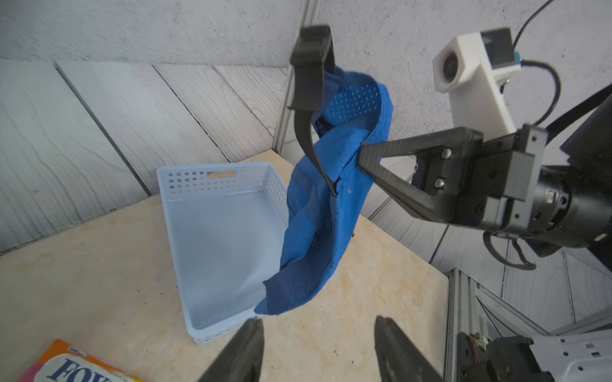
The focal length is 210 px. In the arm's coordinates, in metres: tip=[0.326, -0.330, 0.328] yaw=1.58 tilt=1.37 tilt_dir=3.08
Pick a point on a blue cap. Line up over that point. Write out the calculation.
Blue cap: at (331, 205)
Going straight down, the gripper lands: below the image
Offset right in the image ~ 0.013 m
Offset up in the image ~ 0.079 m
Image right, in the arm's axes = (cos(yaw), sin(yaw)) = (cos(1.58), sin(1.58)) = (-0.009, 1.000)
Image up, in the arm's axes = (-sin(yaw), cos(yaw)) = (-1.000, -0.009)
Move = offset right * image right + offset up * image up = 0.013 * (-0.009, 1.000) + 0.079 * (-1.000, -0.009) = (-0.079, 0.012) m
Goal = tip + move = (0.326, -0.330) + (-0.079, 0.012) = (0.247, -0.318) m
Length of the move = sqrt((-0.079)**2 + 0.012**2) = 0.080 m
Lined up already (within 0.02 m)? 0.080 >= 0.02, so no
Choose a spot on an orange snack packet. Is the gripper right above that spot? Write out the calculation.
Orange snack packet: at (76, 364)
Going straight down, the gripper lands: below the image
Offset right in the image ~ -0.205 m
Offset up in the image ~ 0.043 m
Image right, in the arm's axes = (cos(yaw), sin(yaw)) = (cos(1.58), sin(1.58)) = (-0.009, 1.000)
Image up, in the arm's axes = (-sin(yaw), cos(yaw)) = (-1.000, -0.009)
Move = offset right * image right + offset up * image up = -0.205 * (-0.009, 1.000) + 0.043 * (-1.000, -0.009) = (-0.041, -0.205) m
Goal = tip + move = (0.326, -0.330) + (-0.041, -0.205) = (0.285, -0.535) m
Length of the move = sqrt((-0.041)**2 + (-0.205)**2) = 0.209 m
Lined up (within 0.02 m)? 0.209 >= 0.02, so no
